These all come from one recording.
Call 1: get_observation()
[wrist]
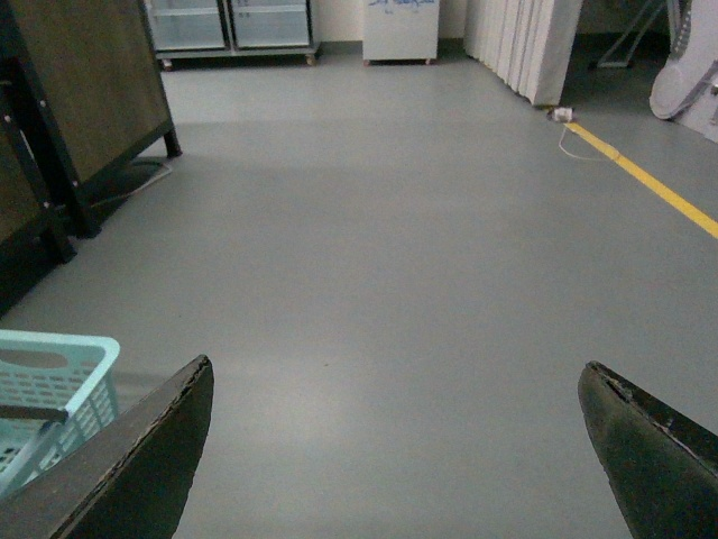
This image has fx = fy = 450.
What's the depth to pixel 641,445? About 8.0cm
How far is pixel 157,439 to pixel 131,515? About 1.2cm
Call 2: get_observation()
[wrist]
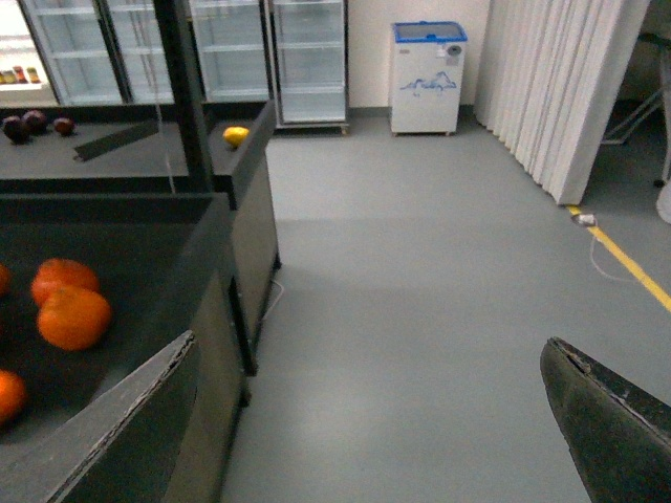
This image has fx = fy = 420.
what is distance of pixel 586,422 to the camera About 8.4cm
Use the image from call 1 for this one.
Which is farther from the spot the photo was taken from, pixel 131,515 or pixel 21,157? Pixel 21,157
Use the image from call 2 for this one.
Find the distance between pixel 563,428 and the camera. About 9.2cm
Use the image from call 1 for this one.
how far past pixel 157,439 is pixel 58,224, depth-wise About 107.4cm
